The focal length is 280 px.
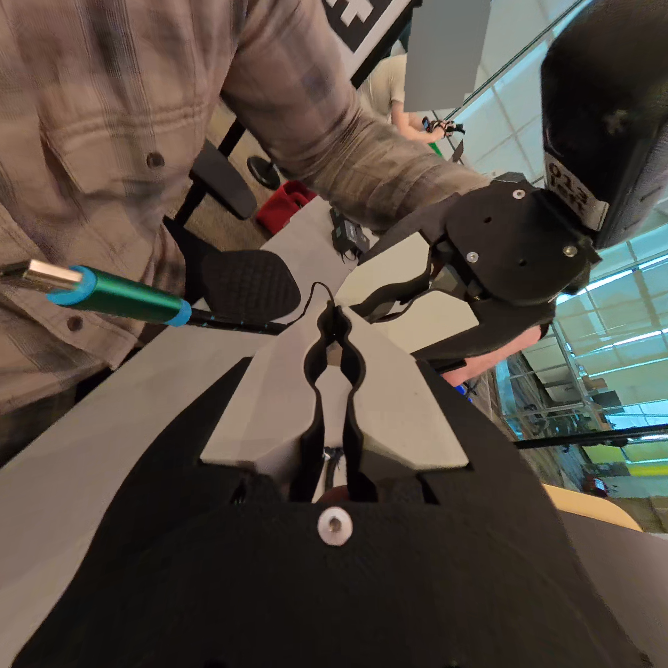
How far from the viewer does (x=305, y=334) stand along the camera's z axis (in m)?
0.11

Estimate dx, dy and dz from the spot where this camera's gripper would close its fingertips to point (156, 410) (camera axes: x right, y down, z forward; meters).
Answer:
(-0.199, 0.100, 0.161)

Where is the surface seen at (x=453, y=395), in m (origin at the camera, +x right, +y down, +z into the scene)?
(0.035, 0.018, 0.082)

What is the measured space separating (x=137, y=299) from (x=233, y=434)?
47mm

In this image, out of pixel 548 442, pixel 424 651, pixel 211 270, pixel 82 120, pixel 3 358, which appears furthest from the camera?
pixel 548 442

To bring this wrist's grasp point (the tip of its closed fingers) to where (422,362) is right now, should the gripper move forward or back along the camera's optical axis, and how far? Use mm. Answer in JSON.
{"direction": "back", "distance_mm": 58}

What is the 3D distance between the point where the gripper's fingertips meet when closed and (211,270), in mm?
329

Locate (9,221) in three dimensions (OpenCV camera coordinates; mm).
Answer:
(-178, -61, 154)

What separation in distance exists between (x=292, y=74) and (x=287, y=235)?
0.37 metres

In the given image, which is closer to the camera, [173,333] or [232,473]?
[232,473]

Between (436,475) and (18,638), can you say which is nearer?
(436,475)

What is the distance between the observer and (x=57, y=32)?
137 millimetres

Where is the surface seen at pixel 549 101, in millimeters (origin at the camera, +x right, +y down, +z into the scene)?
(72, -78, 94)

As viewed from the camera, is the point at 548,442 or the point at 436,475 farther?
the point at 548,442

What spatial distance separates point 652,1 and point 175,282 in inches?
18.44

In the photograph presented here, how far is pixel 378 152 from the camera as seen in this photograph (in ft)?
0.95

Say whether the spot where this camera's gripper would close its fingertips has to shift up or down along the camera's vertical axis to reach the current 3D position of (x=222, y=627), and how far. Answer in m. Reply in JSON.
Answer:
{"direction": "down", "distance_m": 0.056}

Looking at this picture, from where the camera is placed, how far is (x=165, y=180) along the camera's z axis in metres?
0.23

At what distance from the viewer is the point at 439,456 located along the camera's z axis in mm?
66

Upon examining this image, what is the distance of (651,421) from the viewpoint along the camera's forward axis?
14.125ft

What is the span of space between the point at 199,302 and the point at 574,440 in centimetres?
202.4

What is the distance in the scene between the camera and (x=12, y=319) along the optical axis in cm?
18.7

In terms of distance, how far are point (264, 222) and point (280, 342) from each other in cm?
174.8

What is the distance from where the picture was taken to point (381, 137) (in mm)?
293

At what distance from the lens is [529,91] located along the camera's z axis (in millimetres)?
3674

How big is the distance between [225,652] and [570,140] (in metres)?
0.16

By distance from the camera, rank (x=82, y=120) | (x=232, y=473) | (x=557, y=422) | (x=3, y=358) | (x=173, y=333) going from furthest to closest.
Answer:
(x=557, y=422), (x=173, y=333), (x=3, y=358), (x=82, y=120), (x=232, y=473)
